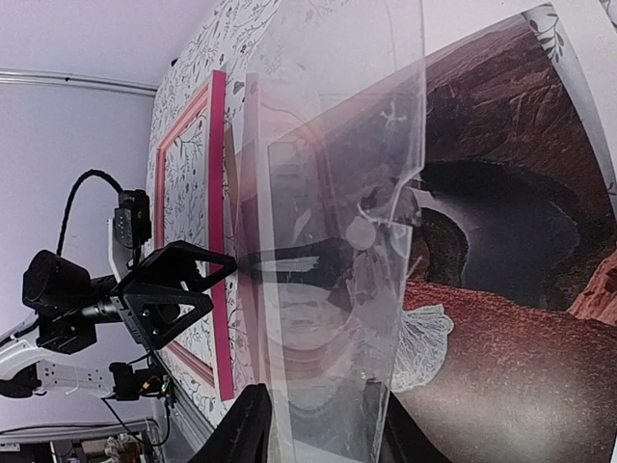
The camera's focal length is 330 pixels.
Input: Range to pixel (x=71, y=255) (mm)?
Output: 725 millimetres.
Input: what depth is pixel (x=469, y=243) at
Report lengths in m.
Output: Depth: 0.154 metres.
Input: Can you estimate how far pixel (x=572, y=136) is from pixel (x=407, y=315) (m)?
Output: roughly 0.132 metres
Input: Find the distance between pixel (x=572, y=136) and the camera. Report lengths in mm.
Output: Roughly 112 millimetres from the viewpoint.
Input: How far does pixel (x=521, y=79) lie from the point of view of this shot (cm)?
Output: It's roughly 12.9 centimetres from the lens.
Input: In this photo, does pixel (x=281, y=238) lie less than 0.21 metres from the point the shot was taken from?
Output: no
